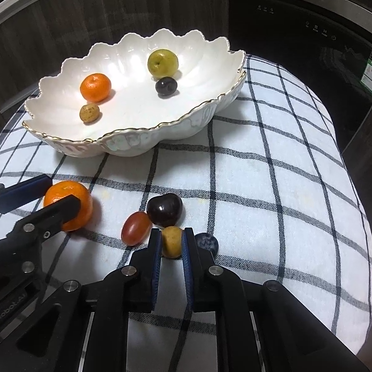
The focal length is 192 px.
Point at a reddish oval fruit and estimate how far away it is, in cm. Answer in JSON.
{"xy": [136, 228], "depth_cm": 13.9}
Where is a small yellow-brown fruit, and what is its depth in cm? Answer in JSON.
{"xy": [171, 242], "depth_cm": 11.7}
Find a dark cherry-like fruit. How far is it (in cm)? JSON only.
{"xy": [164, 206], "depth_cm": 13.9}
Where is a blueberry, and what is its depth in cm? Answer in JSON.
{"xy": [207, 243], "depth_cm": 12.9}
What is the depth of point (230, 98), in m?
0.159
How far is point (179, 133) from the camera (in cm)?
15.2
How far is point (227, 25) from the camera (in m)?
0.533
